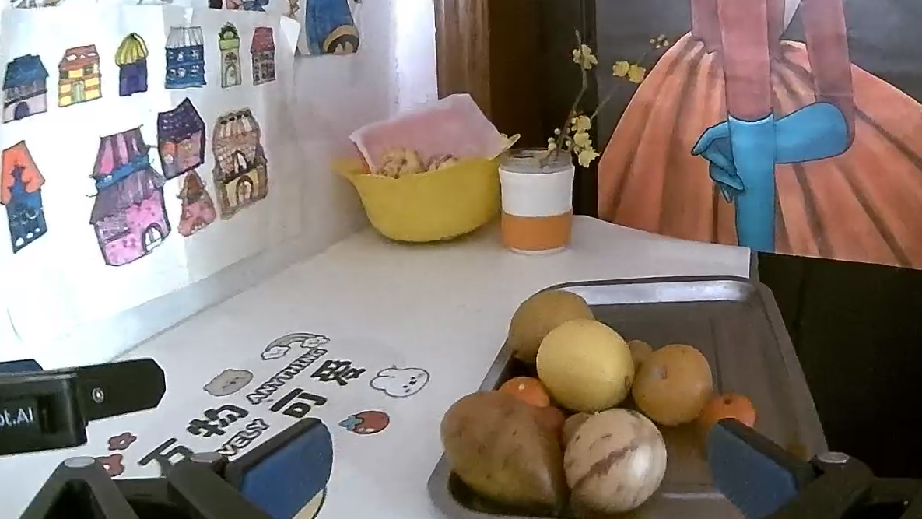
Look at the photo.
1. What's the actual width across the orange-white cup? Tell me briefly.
Approximately 77 millimeters.
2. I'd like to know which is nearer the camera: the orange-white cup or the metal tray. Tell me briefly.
The metal tray, I think.
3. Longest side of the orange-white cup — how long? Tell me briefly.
Somewhere around 113 millimeters.
